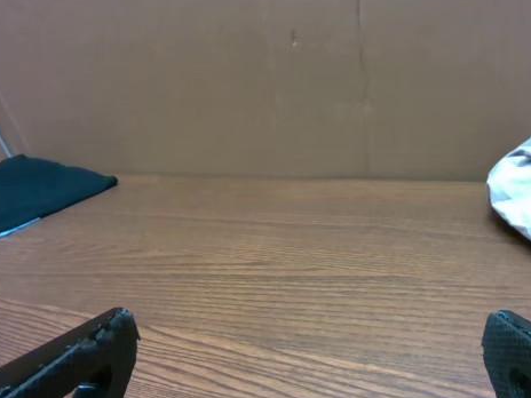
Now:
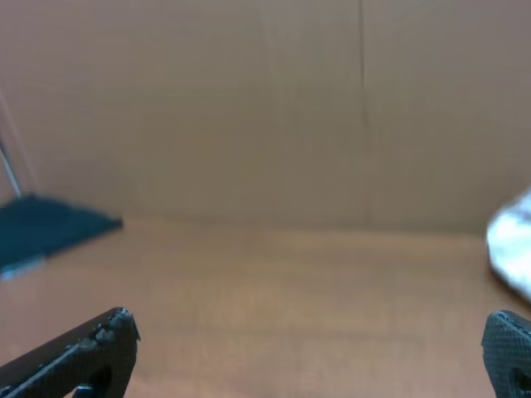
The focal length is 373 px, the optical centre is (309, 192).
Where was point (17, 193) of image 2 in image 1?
[8, 156]
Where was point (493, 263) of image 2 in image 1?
[494, 207]
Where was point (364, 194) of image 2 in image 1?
[362, 143]
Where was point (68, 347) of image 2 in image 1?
on the gripper
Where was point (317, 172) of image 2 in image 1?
[313, 121]
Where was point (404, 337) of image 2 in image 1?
[403, 281]
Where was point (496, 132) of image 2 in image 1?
[499, 71]
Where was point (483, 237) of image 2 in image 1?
[484, 182]
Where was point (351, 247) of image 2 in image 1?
[350, 197]
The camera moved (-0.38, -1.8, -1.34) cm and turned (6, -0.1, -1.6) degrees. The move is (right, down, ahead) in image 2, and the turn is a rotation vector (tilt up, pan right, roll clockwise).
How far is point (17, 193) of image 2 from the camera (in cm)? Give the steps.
Match in image 1: (8, 156)
Lens distortion: small
With the camera's turn undone = (8, 156) rotated by (-6, 0.1, 1.6) degrees = (11, 187)
Disparity in x = 11 - 17 = -6 px, too small to triangulate
Depth by eye ~ 92.9 cm
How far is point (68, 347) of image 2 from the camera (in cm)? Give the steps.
Match in image 1: it moves with the camera, so can't triangulate
Depth by eye ~ 7.0 cm
